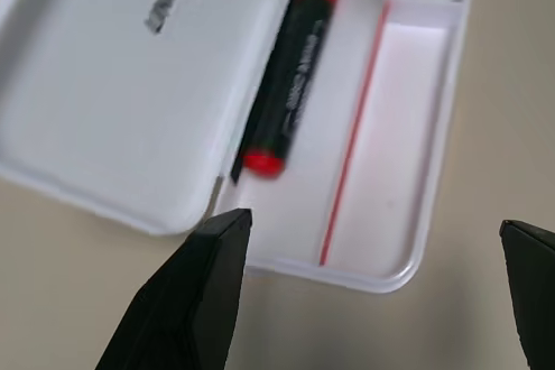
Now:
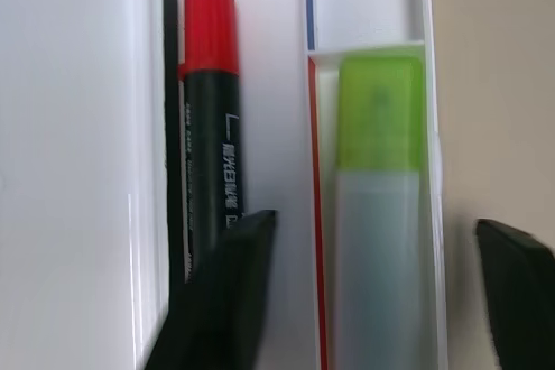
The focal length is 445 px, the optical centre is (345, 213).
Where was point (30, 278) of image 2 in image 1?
[173, 51]
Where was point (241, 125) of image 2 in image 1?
[325, 38]
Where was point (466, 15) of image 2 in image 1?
[492, 13]
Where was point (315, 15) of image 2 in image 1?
out of view
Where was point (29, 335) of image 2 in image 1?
[158, 81]
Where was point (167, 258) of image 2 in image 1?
[249, 94]
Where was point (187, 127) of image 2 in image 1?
[293, 23]
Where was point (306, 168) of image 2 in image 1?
[361, 72]
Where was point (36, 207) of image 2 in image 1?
[192, 17]
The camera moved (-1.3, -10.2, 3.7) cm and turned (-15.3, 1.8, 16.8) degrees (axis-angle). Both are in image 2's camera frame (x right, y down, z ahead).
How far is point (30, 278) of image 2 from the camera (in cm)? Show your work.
Match in image 1: (173, 51)
Lens distortion: small
With the camera's turn undone = (173, 51) rotated by (15.3, -1.8, -16.8) degrees = (68, -32)
Shift in y = -32 − 278 = -310 px
Pixels from centre = -32 − 213 = -245 px
Depth = (focal length × move down − pixels from centre × move ahead) / shift = (445 × (-10.2) − (-245) × 3.7) / (-310) = (-4539 − (-906.5)) / (-310) = -3632.5 / (-310) = 11.7 cm
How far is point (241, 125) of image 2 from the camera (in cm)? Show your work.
Match in image 1: (325, 38)
Lens distortion: small
With the camera's turn undone = (325, 38) rotated by (15.3, -1.8, -16.8) degrees = (230, -100)
Shift in y = -100 − 125 = -225 px
Pixels from centre = -100 − 213 = -313 px
Depth = (focal length × move down − pixels from centre × move ahead) / shift = (445 × (-10.2) − (-313) × 3.7) / (-225) = (-4539 − (-1158.1)) / (-225) = -3380.9 / (-225) = 15.0 cm
